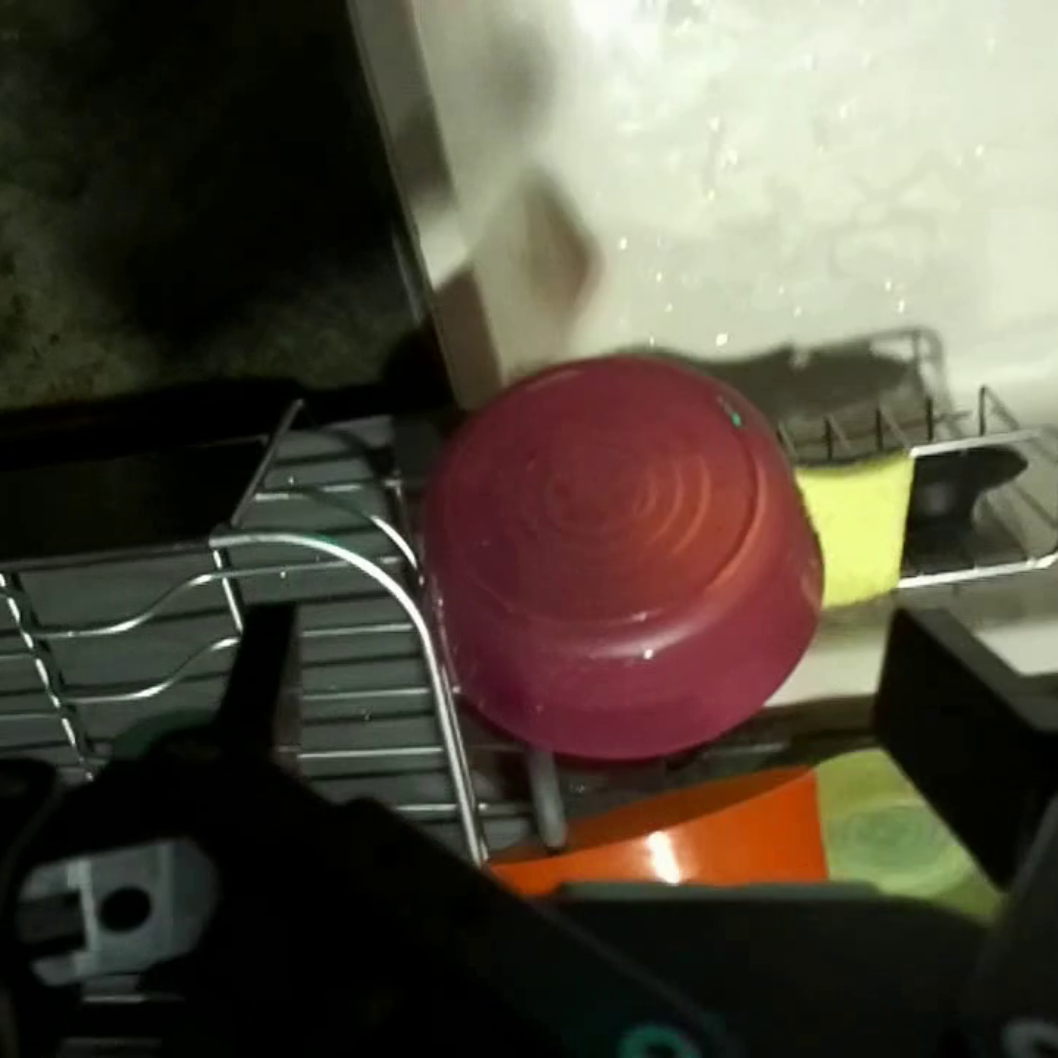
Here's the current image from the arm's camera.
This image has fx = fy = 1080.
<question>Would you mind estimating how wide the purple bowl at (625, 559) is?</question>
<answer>9.6 cm</answer>
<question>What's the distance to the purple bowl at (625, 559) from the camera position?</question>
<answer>27.0 cm</answer>
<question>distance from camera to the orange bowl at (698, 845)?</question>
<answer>34.7 cm</answer>
